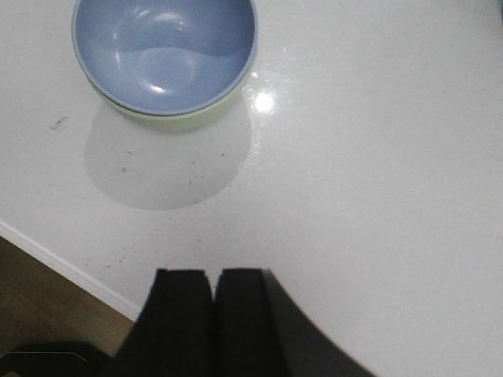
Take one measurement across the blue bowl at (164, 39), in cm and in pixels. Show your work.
True span ≈ 13.1 cm
Opposite edges: (74, 43), (255, 43)
Apparent span = 255 - 74 = 181 px
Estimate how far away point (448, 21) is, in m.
0.414
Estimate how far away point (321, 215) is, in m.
0.348
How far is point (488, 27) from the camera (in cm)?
40.9
